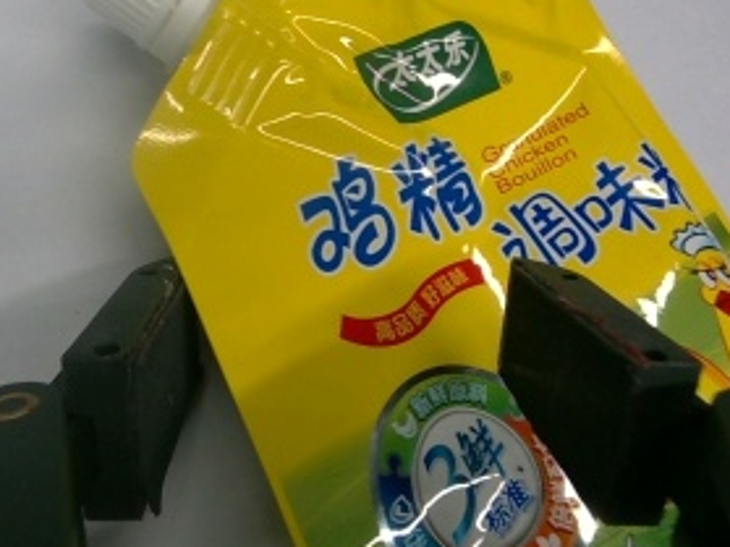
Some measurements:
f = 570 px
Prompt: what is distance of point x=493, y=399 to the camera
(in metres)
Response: about 0.114 m

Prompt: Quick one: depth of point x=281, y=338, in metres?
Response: about 0.098 m

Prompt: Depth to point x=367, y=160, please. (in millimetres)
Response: about 120 mm

